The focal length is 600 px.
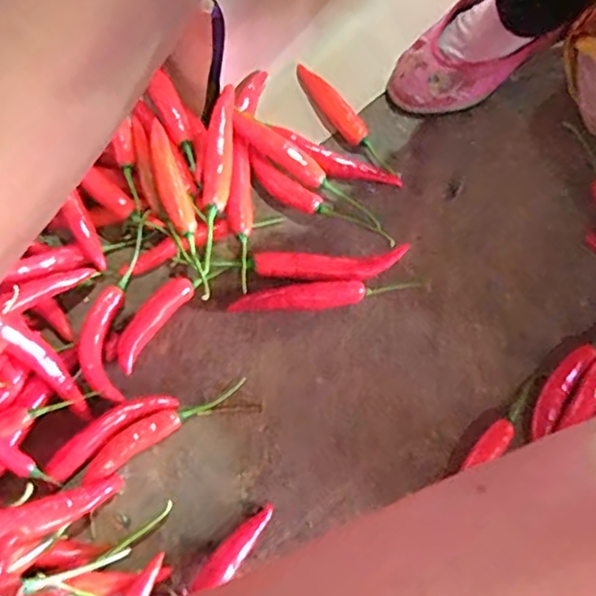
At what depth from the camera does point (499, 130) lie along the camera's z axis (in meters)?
0.614

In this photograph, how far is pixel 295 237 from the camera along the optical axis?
1.790 ft

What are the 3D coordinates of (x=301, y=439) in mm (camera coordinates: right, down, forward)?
(3, 111, 470)

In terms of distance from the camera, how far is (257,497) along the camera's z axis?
44.9 centimetres

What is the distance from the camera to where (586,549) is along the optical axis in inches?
7.25

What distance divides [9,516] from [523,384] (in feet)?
1.285

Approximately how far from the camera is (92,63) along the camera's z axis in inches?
9.83

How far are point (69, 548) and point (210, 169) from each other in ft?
1.071

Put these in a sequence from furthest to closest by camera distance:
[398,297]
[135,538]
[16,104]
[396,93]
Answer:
1. [396,93]
2. [398,297]
3. [135,538]
4. [16,104]

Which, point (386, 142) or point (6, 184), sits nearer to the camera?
point (6, 184)

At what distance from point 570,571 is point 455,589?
3.5 cm

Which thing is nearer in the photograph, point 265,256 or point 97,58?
point 97,58

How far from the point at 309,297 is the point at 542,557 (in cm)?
33.6

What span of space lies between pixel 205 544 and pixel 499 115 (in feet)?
1.611

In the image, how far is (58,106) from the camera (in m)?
0.247

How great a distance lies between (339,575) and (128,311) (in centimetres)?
36.0

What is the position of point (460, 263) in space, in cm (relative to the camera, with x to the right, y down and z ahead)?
(14.9, -3.2, 55.2)

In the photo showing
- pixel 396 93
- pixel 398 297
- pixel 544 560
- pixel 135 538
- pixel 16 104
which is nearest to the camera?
pixel 544 560

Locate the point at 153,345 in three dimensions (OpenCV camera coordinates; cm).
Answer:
(-12.1, 4.0, 50.4)

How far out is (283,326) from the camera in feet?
1.692

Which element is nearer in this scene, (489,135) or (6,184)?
(6,184)

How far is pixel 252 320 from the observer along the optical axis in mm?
519

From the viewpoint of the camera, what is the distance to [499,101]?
24.41 inches
